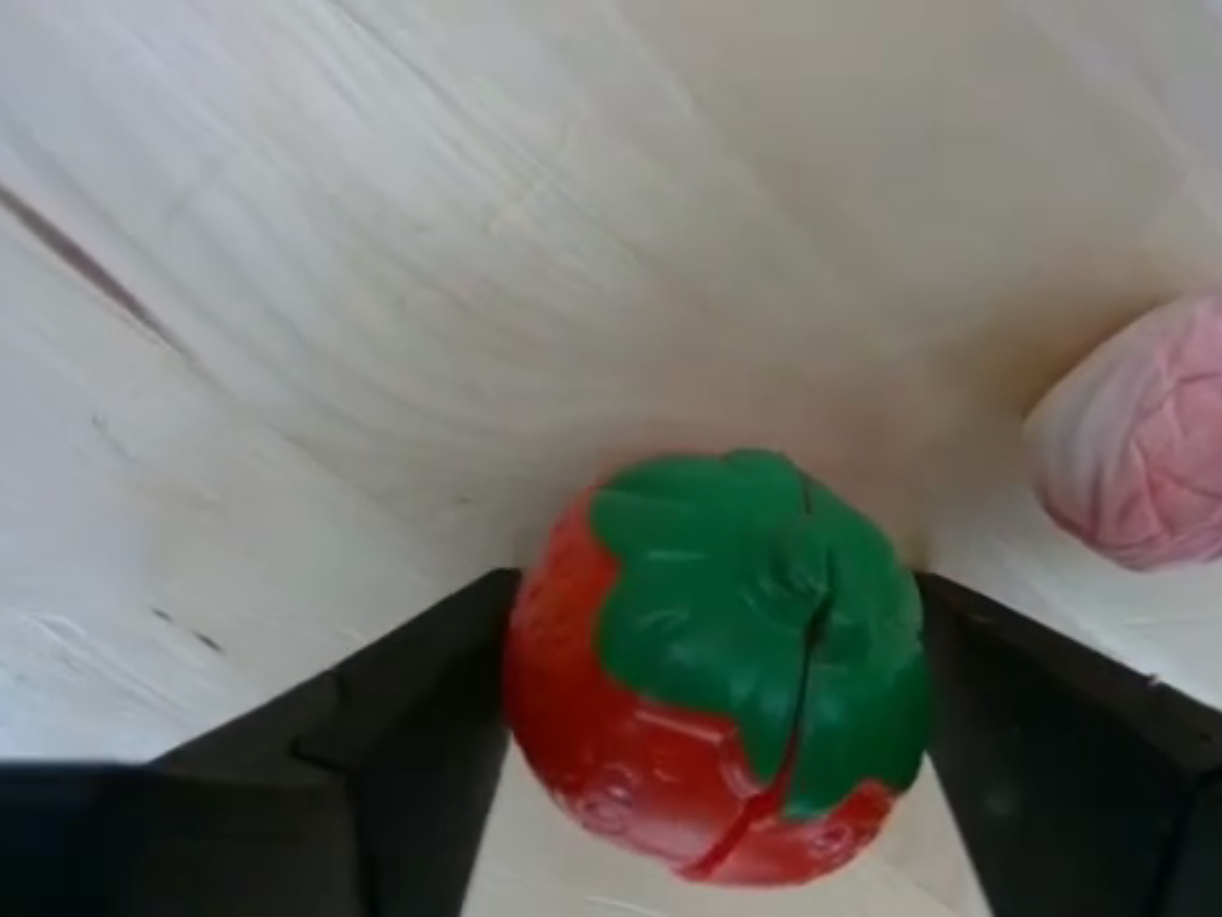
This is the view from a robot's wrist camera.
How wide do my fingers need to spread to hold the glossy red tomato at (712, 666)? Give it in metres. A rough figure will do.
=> Looks like 0.04 metres.
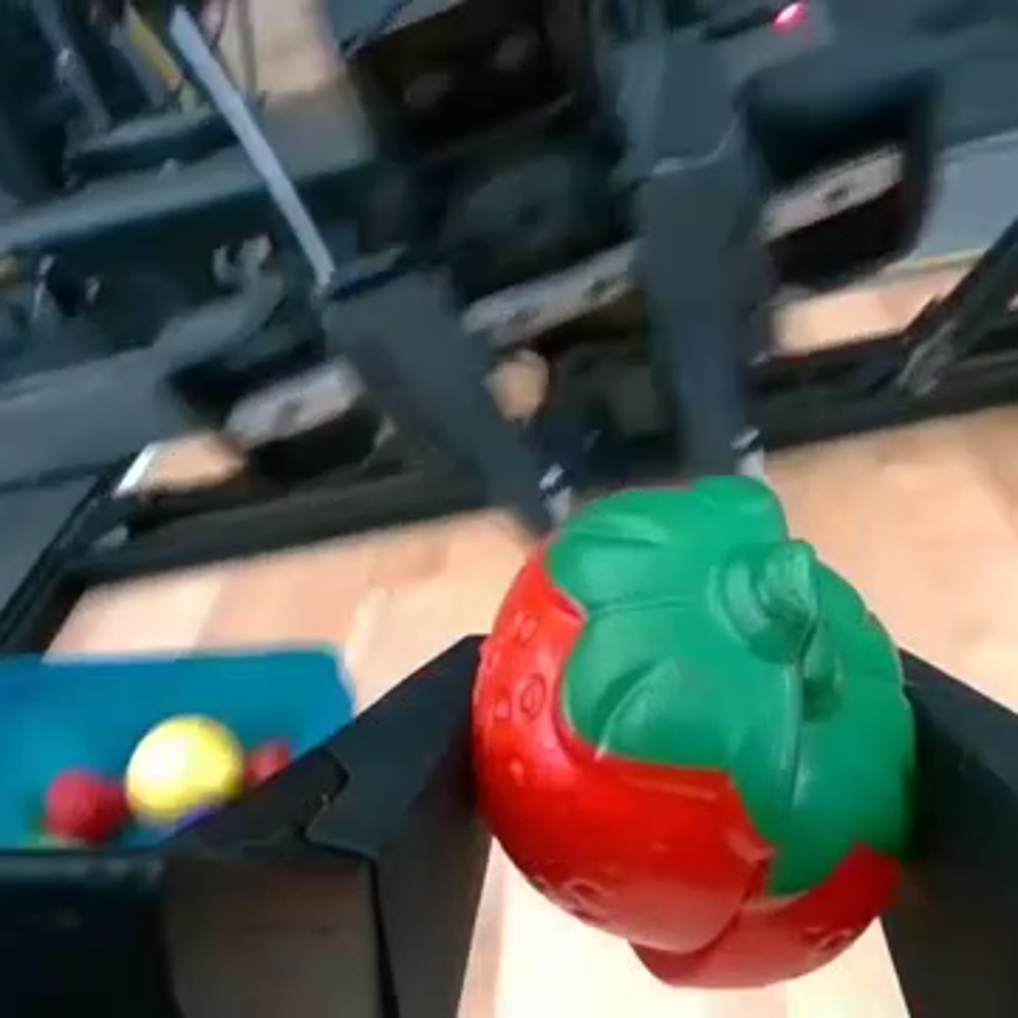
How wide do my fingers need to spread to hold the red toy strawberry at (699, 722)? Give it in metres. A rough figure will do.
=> Looks like 0.04 metres.
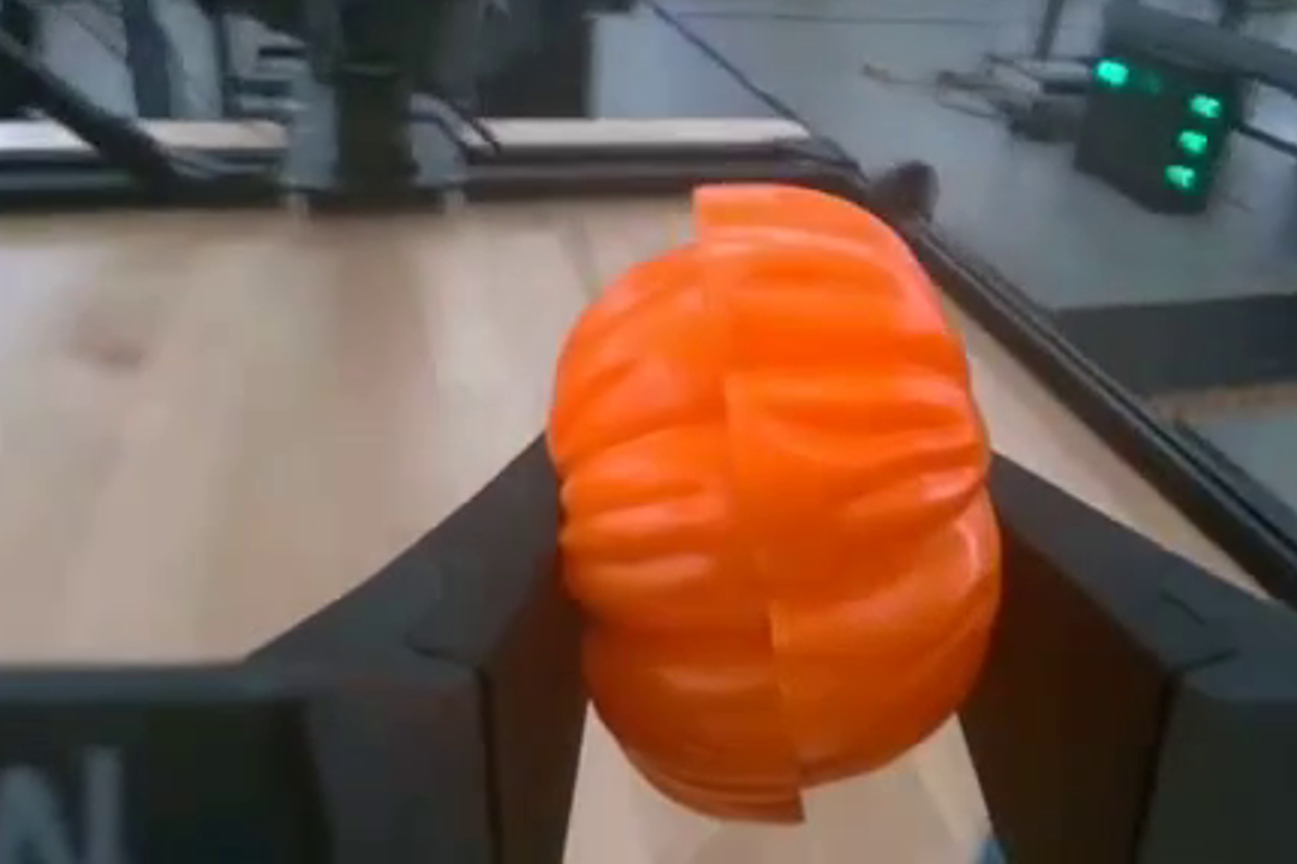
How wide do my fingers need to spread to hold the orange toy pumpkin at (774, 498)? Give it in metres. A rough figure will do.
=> Looks like 0.04 metres.
